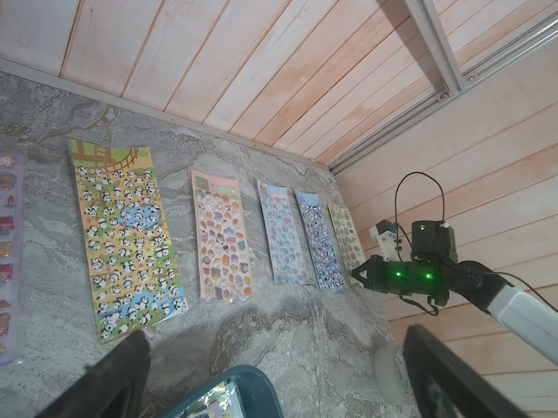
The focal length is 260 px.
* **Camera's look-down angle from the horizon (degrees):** 38
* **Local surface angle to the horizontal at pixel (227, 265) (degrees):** 2
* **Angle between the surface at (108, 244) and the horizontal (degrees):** 7
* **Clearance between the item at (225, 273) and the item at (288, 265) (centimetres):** 6.0
